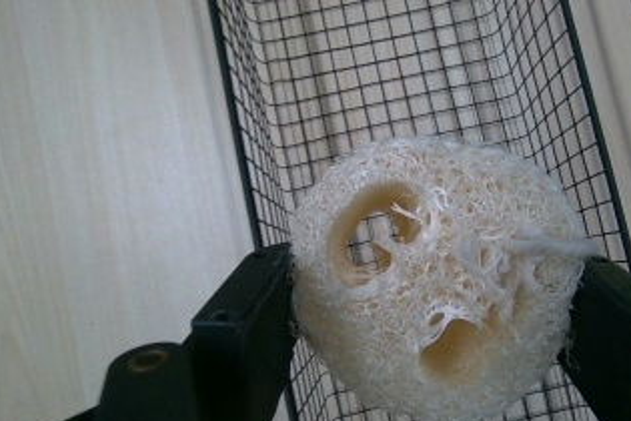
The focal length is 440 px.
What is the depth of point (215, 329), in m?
0.066
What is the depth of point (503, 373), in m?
0.080
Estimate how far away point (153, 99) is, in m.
0.256
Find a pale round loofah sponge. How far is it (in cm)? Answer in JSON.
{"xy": [435, 325], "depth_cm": 7.7}
